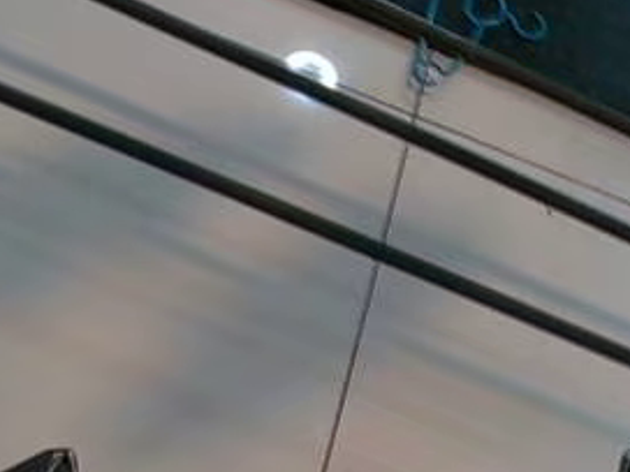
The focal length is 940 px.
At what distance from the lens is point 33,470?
0.104 m

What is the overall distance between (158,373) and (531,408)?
33.4 cm

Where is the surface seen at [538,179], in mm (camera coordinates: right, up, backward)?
(227, 56, -980)

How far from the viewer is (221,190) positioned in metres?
0.797

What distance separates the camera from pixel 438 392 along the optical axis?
2.688ft

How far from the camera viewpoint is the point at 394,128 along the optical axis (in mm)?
888

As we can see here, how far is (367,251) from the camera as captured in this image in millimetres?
798

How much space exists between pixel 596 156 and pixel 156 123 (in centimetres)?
47.0

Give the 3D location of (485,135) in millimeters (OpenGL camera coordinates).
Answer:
(173, 101, -985)

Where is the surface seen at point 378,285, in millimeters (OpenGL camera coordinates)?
(57, -45, -850)

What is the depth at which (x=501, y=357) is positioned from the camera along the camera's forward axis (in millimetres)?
852

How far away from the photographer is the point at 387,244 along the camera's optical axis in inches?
34.55

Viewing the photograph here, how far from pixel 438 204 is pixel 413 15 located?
0.630ft

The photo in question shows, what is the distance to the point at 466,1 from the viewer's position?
3.471 feet

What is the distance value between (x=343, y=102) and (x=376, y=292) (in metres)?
0.175

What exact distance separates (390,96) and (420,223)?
14.7 centimetres

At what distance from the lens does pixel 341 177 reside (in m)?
0.899

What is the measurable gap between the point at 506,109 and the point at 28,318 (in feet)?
1.768
